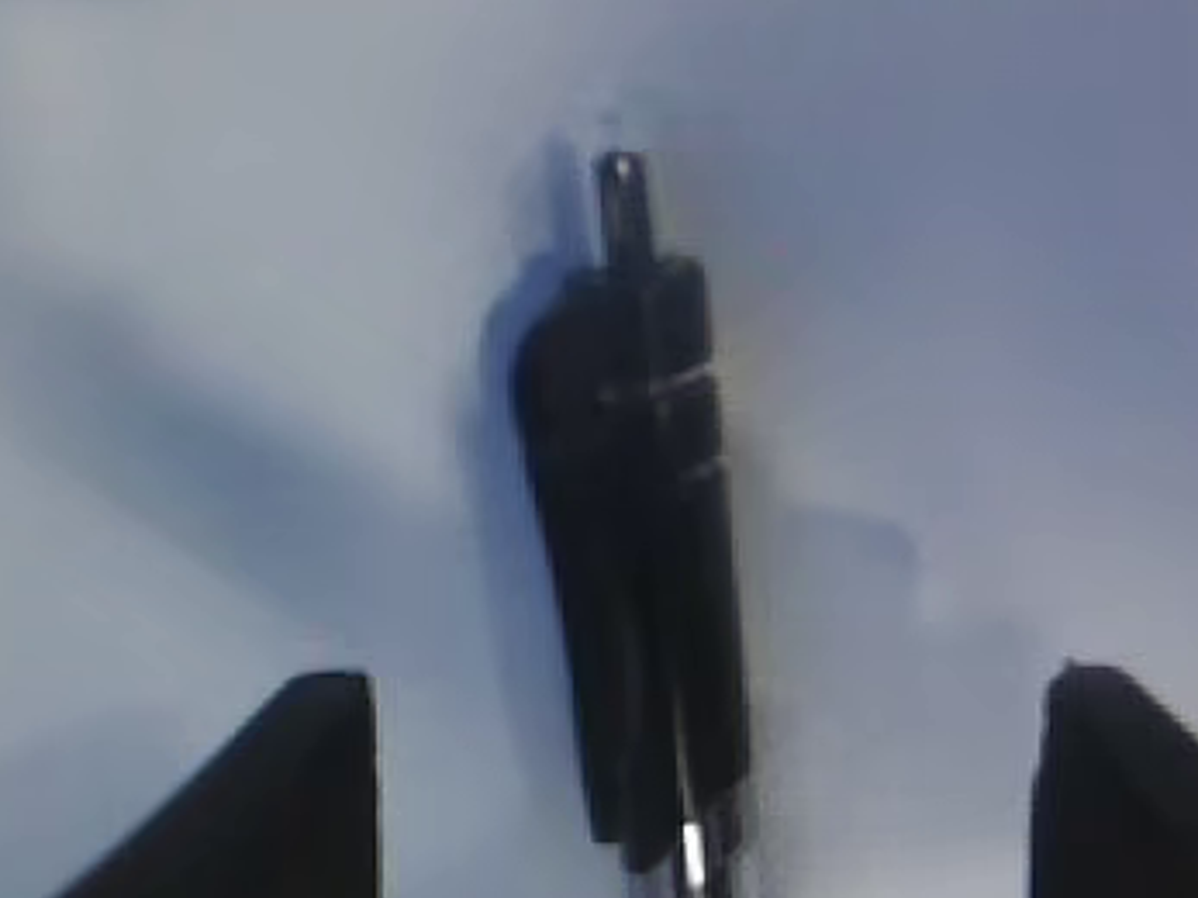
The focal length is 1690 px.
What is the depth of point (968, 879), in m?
0.149
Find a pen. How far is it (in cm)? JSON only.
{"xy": [619, 416], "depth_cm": 12.9}
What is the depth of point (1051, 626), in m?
0.144
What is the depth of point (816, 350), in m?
0.137
